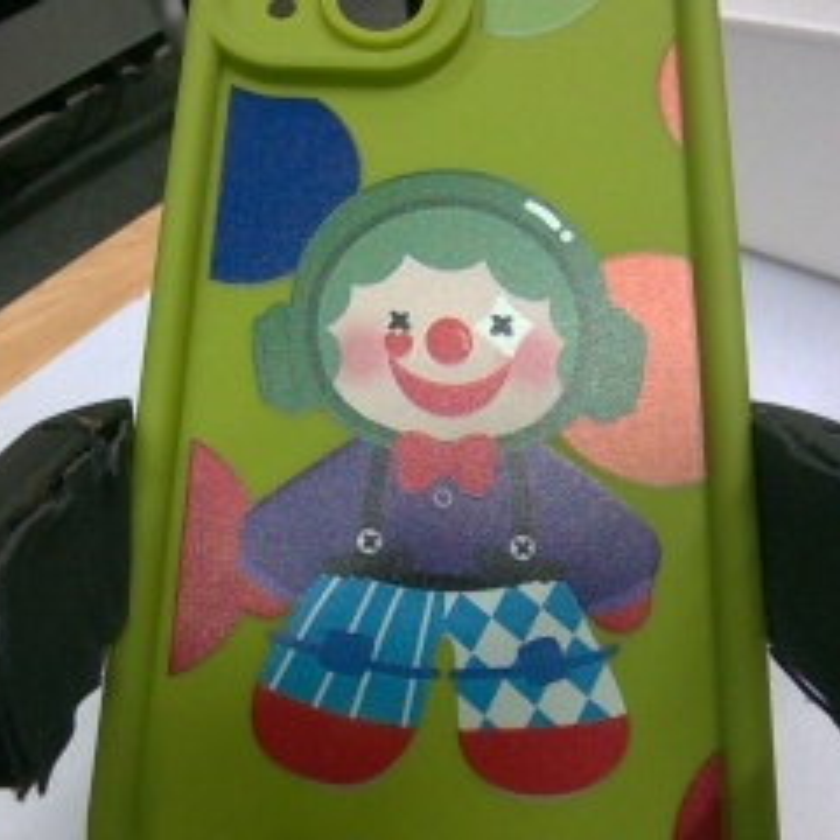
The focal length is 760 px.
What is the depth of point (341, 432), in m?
0.09
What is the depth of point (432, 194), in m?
0.09
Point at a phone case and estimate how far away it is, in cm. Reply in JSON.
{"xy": [439, 652], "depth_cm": 8.0}
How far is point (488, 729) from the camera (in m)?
0.08
